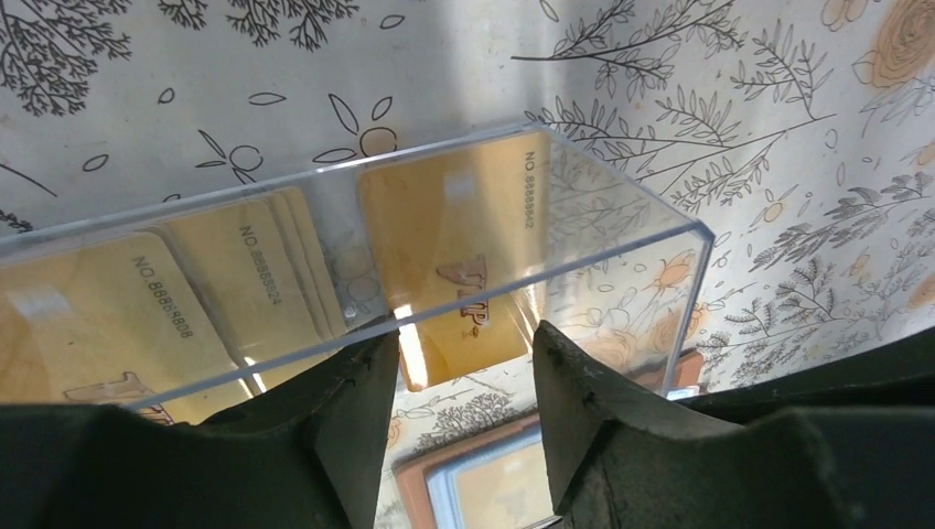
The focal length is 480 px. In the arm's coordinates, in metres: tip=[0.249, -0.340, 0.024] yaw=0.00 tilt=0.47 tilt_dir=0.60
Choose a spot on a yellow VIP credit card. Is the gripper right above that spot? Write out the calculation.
Yellow VIP credit card: pixel (105, 320)
Going straight down, the gripper lands at: (456, 317)
Offset right in the picture ~ -0.087 m
Offset up in the picture ~ 0.030 m
Picture right, in the arm's axes = (cos(yaw), sin(yaw)) = (cos(0.00), sin(0.00)) = (1.000, 0.000)
Picture up, in the arm's axes = (-sin(yaw), cos(yaw)) = (0.000, 1.000)
Move = offset right * picture right + offset up * picture up = -0.087 * (1.000, 0.000) + 0.030 * (0.000, 1.000) = (-0.087, 0.030) m
New position = tip + move = (0.249, -0.340) + (-0.087, 0.030) = (0.162, -0.310) m
Distance to move = sqrt((-0.087)**2 + 0.030**2) = 0.092 m
Lined up (within 0.02 m)? 0.092 >= 0.02, so no
